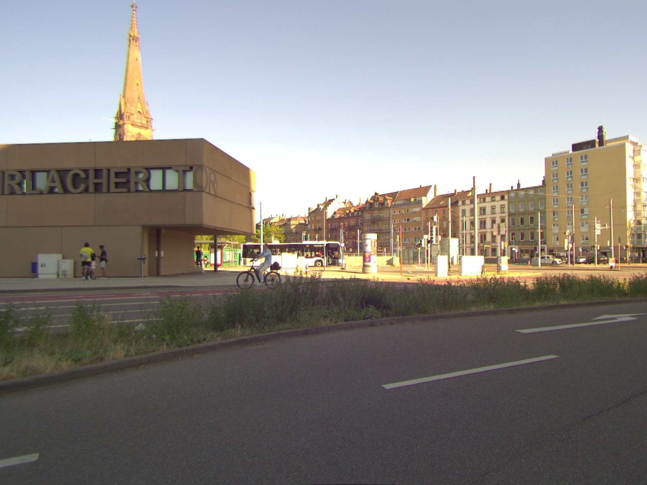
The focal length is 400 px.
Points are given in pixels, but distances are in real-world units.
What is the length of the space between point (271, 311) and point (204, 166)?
17534mm

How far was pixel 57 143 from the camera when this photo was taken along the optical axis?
948 inches

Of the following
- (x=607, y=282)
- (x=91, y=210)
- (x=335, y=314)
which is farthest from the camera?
(x=91, y=210)

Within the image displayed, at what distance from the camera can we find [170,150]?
23.0 m

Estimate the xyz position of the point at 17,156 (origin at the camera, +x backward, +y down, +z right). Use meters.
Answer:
(-24.49, -4.83, -17.75)

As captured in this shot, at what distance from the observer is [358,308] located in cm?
927

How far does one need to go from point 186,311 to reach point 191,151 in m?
16.8

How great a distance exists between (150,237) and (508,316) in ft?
69.9

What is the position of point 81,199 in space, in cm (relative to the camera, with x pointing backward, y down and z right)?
(-2380, -239, -1377)

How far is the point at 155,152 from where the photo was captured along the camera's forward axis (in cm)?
2315

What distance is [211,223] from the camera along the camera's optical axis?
79.0ft

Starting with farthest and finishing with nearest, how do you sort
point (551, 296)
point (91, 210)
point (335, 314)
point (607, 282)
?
point (91, 210), point (607, 282), point (551, 296), point (335, 314)

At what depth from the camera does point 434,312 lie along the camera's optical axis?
8.52 m

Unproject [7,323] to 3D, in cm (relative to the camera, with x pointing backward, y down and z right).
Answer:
(-628, 118, -471)

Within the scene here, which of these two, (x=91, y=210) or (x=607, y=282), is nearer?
(x=607, y=282)

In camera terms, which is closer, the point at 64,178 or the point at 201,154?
the point at 201,154

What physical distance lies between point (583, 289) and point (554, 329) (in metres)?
6.06

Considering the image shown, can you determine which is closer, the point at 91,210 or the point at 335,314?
the point at 335,314

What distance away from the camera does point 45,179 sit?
27.8 m

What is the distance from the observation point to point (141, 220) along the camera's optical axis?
76.1ft

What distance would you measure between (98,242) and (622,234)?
287 feet

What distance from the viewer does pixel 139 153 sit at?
23.3m

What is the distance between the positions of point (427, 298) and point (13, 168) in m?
26.3
